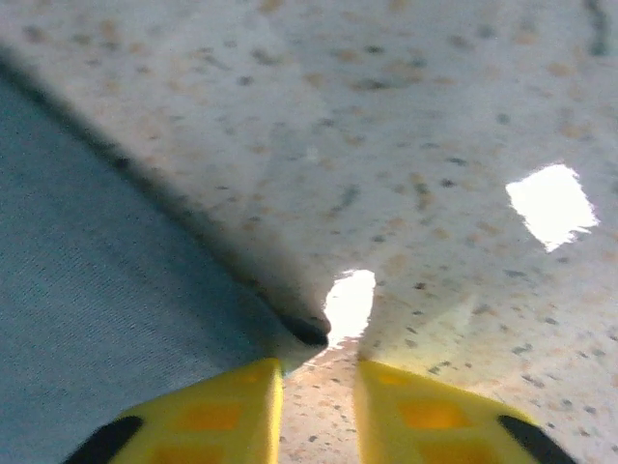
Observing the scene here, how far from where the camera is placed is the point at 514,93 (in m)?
0.056

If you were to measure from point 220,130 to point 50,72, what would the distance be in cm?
3.2

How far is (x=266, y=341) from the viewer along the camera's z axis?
0.085m

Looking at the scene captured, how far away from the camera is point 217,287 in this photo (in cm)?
8.0

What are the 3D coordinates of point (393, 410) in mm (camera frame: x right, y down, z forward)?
(15, 32, 68)

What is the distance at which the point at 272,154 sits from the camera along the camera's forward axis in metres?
0.067

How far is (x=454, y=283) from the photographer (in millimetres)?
74

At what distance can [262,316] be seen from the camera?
8.3 centimetres

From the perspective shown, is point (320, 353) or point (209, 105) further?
point (320, 353)

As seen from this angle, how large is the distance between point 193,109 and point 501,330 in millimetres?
74

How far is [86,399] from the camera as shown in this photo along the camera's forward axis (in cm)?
10.1

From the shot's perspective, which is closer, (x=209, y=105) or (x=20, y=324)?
(x=209, y=105)

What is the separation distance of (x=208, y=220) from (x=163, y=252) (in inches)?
0.44

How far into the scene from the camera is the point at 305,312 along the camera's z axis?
0.277 feet

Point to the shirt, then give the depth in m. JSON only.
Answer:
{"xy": [97, 309], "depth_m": 0.084}

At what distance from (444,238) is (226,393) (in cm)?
5.0

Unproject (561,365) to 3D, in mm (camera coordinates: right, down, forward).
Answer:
(54, 28, 80)
